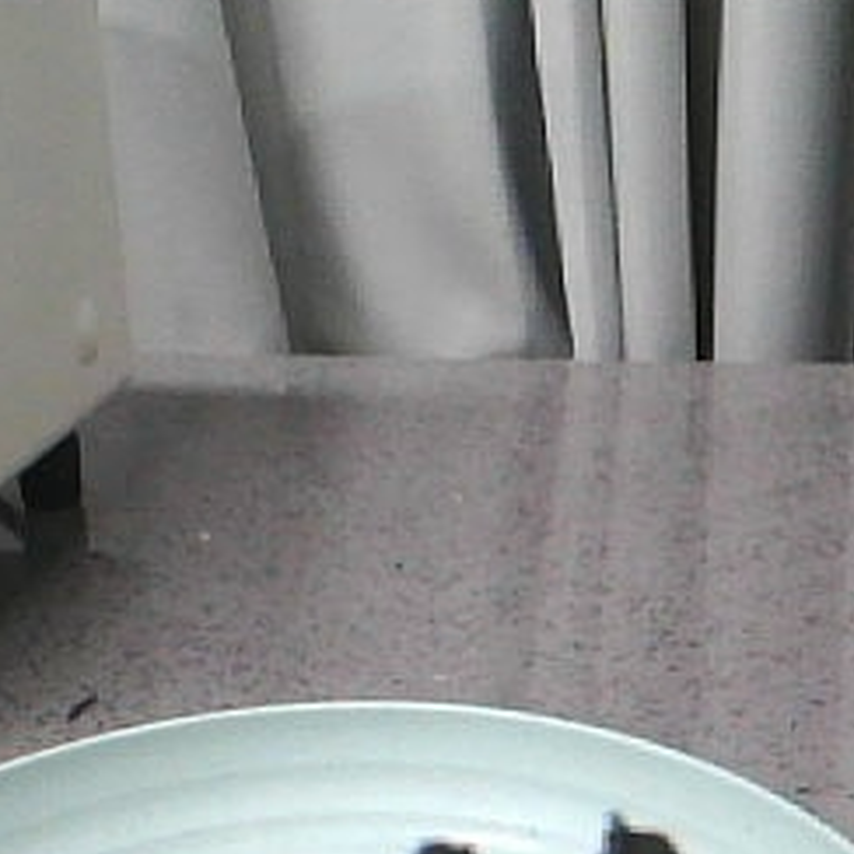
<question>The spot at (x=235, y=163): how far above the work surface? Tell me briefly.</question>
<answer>The spot at (x=235, y=163) is 71mm above the work surface.</answer>
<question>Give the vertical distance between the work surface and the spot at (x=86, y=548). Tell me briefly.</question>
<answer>The spot at (x=86, y=548) is 0mm above the work surface.</answer>
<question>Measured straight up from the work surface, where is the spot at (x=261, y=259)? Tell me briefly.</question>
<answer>Relative to the work surface, the height of the spot at (x=261, y=259) is 34mm.</answer>
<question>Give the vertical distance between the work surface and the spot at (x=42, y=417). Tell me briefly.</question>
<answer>The spot at (x=42, y=417) is 41mm above the work surface.</answer>
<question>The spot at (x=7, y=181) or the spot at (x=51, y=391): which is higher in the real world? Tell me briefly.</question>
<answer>The one that's higher is the spot at (x=7, y=181).</answer>
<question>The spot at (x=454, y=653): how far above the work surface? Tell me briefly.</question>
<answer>Relative to the work surface, the height of the spot at (x=454, y=653) is 0mm.</answer>
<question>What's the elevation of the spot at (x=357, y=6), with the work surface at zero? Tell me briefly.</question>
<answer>Relative to the work surface, the height of the spot at (x=357, y=6) is 127mm.</answer>
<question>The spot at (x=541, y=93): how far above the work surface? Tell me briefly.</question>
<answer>Measured up from the work surface, the spot at (x=541, y=93) is at 97mm.</answer>
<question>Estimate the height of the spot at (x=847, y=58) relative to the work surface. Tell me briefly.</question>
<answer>Measured up from the work surface, the spot at (x=847, y=58) is at 109mm.</answer>
